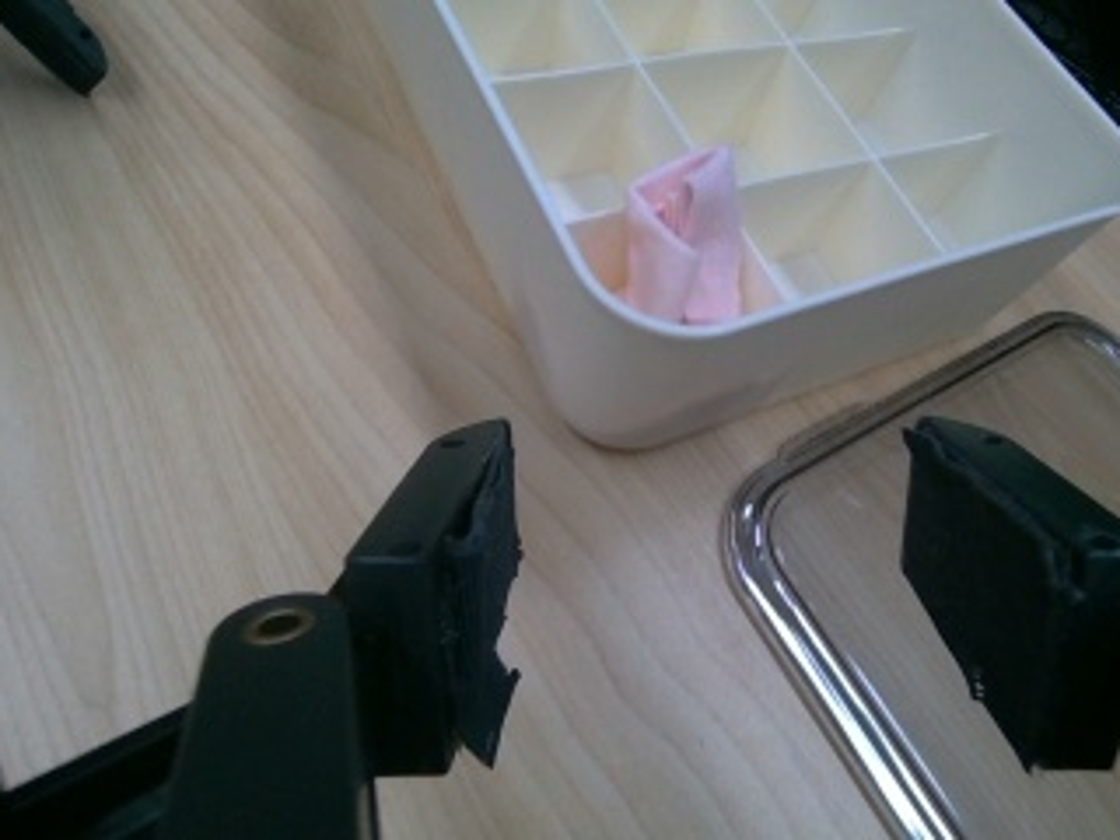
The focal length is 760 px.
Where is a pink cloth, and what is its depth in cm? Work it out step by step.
Pixel: (680, 288)
Endpoints: (628, 236), (740, 236)
Apparent size = 740 - 628 = 112 px
Real size ≈ 3.2 cm
Depth = focal length × real size / apparent size = 760 × 3.2 / 112 = 21.7 cm
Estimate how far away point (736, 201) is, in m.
0.22
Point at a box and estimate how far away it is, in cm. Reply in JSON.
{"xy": [932, 162], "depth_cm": 27.4}
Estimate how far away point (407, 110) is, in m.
0.28
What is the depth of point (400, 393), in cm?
22.9
